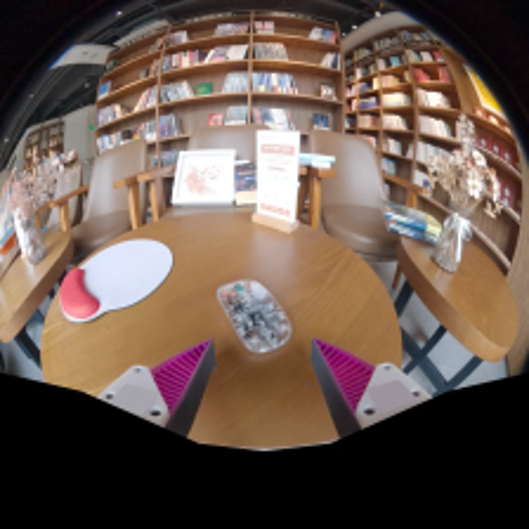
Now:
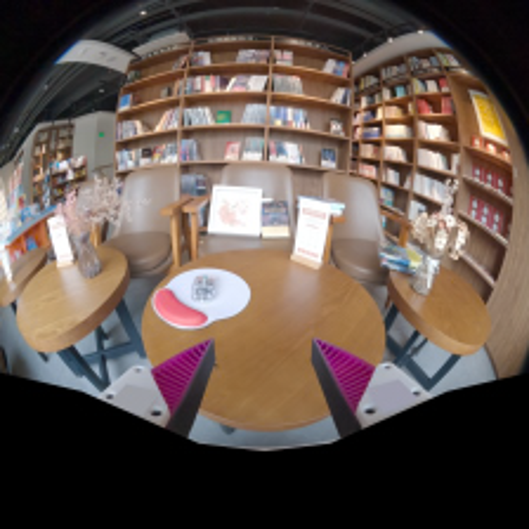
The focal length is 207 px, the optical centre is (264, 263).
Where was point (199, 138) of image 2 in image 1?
[180, 113]
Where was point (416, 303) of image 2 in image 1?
[442, 284]
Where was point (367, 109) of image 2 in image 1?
[362, 80]
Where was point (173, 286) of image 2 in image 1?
[88, 266]
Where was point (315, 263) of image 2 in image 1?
[285, 223]
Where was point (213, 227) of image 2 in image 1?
[179, 198]
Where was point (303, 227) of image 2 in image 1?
[264, 172]
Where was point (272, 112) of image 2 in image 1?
[255, 78]
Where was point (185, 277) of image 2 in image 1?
[106, 253]
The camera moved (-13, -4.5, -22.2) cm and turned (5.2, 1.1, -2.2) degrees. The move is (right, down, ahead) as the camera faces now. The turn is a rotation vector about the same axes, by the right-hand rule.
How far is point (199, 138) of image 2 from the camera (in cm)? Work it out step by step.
In image 1: (180, 113)
Lens distortion: too large to triangulate
Depth by eye ≈ 196.1 cm
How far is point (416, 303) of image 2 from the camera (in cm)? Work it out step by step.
In image 1: (442, 284)
Lens distortion: too large to triangulate
Depth by eye ≈ 53.0 cm
